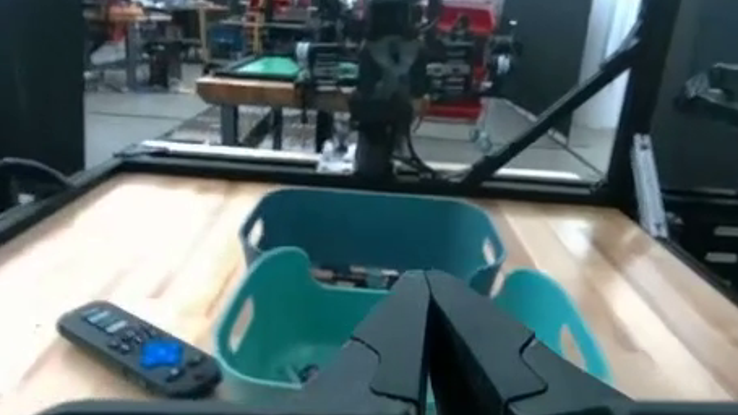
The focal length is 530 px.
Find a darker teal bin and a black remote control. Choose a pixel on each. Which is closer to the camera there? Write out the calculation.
Darker teal bin: at (364, 232), depth ~ 51.0 cm
Black remote control: at (154, 357), depth ~ 34.7 cm
Depths: 34.7 < 51.0
Closer: black remote control
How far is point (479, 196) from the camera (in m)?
0.778
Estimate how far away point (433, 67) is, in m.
0.591
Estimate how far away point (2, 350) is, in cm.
37.2
